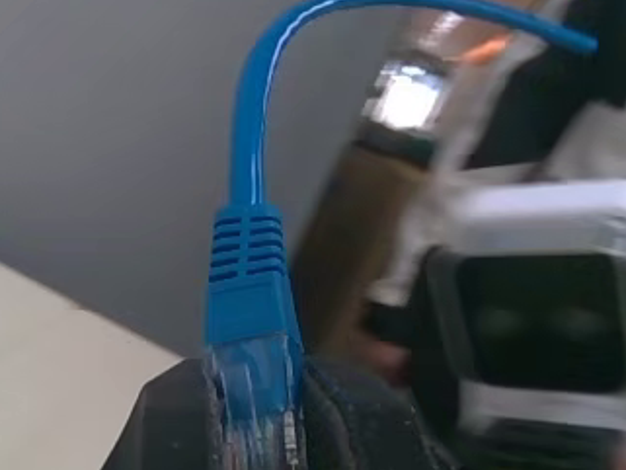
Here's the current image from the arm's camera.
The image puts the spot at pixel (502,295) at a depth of 17 cm.
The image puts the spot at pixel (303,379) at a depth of 9 cm.
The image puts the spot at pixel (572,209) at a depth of 17 cm.
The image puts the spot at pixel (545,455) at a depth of 18 cm.
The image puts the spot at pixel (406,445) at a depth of 7 cm.
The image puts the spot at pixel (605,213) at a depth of 17 cm.
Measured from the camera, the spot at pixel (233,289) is 10 cm away.
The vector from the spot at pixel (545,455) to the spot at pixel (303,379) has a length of 10 cm.
